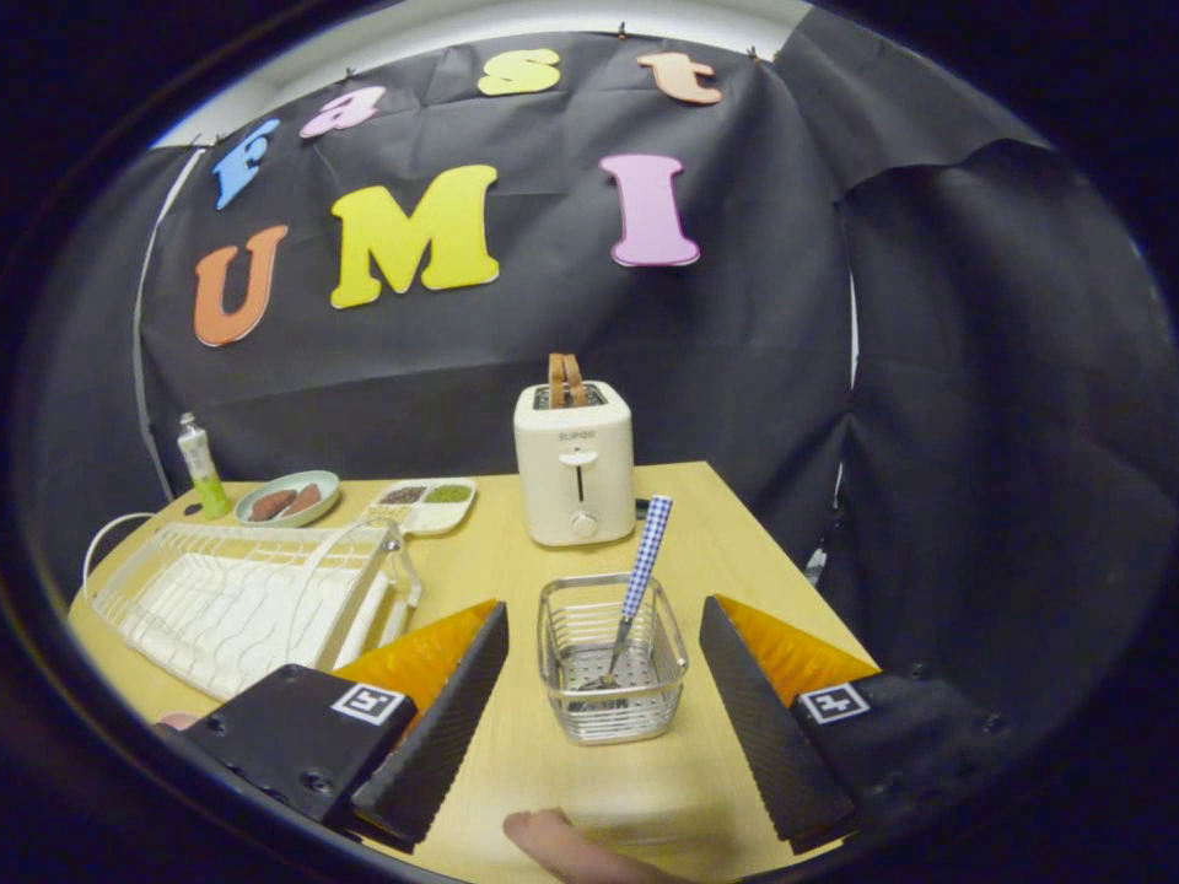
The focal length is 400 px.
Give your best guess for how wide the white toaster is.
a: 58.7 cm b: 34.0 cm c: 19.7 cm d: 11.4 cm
d
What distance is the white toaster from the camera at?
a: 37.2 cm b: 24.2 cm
a
